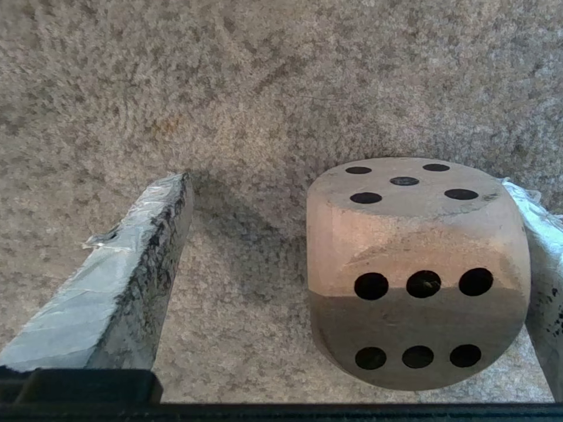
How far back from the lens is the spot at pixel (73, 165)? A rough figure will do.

The spot at pixel (73, 165) sits 143 mm from the camera.

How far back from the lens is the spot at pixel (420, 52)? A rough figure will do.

The spot at pixel (420, 52) sits 116 mm from the camera.

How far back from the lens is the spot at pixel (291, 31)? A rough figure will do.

The spot at pixel (291, 31) sits 119 mm from the camera.

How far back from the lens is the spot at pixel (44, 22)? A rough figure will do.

The spot at pixel (44, 22) sits 125 mm from the camera.

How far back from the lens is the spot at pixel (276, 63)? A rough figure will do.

The spot at pixel (276, 63) sits 122 mm from the camera.

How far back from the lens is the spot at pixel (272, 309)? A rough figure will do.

The spot at pixel (272, 309) sits 159 mm from the camera.

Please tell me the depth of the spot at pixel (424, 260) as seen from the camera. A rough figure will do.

In this image, the depth of the spot at pixel (424, 260) is roughly 78 mm.

